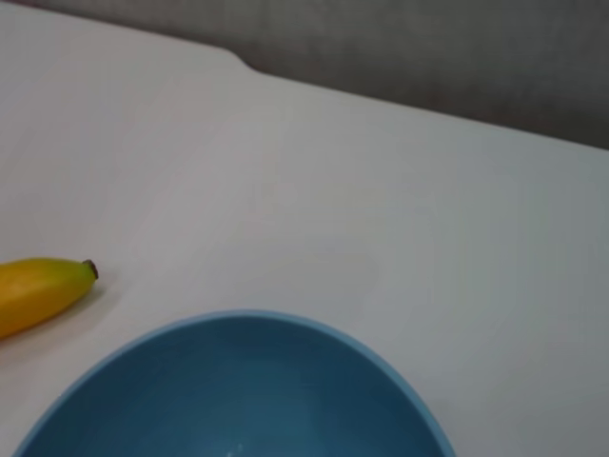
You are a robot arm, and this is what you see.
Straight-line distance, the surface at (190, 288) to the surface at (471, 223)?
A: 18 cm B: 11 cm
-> A
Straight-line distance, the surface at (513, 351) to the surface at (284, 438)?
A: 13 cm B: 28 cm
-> A
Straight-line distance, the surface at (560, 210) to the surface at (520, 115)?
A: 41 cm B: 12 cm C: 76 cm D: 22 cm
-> B
